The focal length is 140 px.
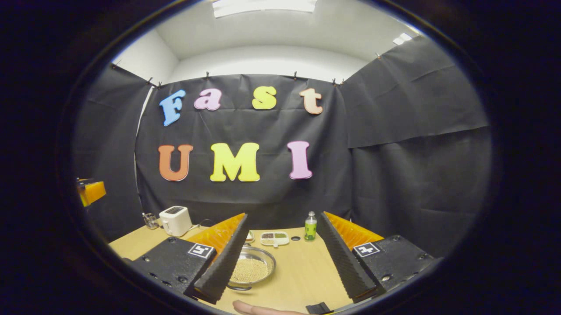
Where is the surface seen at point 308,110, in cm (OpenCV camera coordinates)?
(23.3, -49.4, 113.1)

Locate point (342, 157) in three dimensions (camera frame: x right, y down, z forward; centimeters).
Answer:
(50.2, -2.9, 108.1)

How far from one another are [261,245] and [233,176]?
57.3 centimetres

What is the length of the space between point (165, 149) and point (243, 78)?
100.6 cm

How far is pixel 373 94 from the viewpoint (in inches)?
30.52

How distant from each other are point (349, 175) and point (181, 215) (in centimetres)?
126.0

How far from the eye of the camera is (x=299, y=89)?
1168 mm

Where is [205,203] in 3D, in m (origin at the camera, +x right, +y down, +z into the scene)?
(-0.558, 0.358, 0.883)

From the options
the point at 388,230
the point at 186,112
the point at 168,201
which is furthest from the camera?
the point at 186,112

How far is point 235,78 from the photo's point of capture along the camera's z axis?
1.090 metres

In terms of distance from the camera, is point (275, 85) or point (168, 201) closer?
point (168, 201)

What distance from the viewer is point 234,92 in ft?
3.533

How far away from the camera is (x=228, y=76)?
106.8 centimetres

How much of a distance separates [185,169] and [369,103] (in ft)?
4.899

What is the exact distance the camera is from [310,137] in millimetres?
1082

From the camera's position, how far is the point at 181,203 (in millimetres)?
811

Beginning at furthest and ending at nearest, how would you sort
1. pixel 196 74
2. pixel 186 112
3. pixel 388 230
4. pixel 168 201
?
1. pixel 196 74
2. pixel 186 112
3. pixel 168 201
4. pixel 388 230

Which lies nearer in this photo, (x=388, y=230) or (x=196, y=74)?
(x=388, y=230)

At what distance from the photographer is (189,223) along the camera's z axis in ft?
2.293

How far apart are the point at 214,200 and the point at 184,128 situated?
0.681 metres

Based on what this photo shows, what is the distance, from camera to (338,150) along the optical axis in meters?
1.090

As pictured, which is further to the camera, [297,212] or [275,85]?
[275,85]

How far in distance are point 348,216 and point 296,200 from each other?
0.508 m
